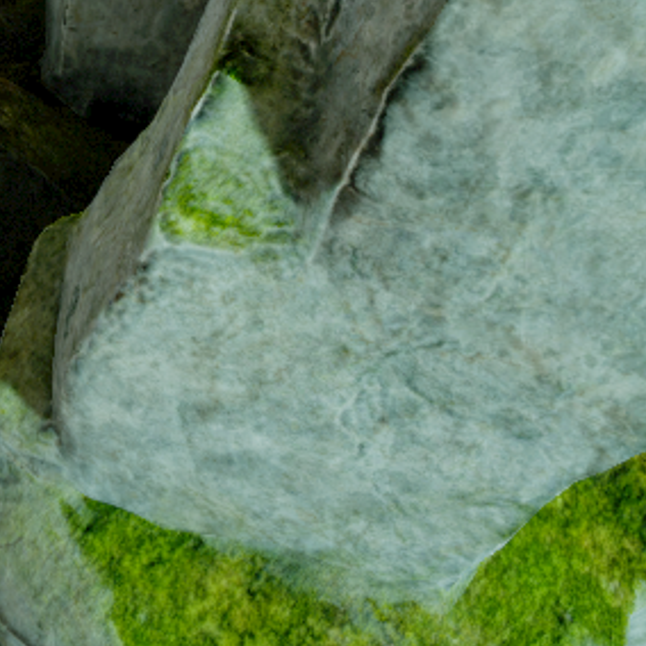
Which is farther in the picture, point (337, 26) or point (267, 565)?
point (267, 565)

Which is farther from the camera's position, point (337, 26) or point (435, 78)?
point (337, 26)

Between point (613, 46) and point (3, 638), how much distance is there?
3.67 m

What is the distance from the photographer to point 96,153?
577cm

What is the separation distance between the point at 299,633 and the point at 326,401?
1.09m

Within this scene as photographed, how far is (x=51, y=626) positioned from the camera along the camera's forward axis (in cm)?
339

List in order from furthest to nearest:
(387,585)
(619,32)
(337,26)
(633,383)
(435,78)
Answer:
(387,585) > (633,383) > (337,26) > (435,78) > (619,32)

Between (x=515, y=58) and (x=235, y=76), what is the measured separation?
0.97 meters

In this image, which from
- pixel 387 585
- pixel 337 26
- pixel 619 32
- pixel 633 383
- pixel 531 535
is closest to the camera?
pixel 619 32

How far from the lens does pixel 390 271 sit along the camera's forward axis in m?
2.59

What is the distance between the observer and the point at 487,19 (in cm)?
200

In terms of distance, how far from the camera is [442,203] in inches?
93.8

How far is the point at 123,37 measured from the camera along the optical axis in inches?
228

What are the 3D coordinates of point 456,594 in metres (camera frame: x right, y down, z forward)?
(0.51, 1.13, 3.43)

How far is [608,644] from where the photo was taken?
358 centimetres

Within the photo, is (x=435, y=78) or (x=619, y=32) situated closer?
(x=619, y=32)

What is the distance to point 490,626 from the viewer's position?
347 centimetres

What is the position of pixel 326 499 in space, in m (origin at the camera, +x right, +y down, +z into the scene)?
(-0.02, 0.72, 3.23)

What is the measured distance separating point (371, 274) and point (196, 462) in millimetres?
1233

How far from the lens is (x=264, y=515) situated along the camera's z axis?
10.9ft

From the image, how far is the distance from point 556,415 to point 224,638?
5.51 ft

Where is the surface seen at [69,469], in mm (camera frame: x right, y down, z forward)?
(-1245, 710, 3462)

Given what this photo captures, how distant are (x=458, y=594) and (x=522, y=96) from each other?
2.21m
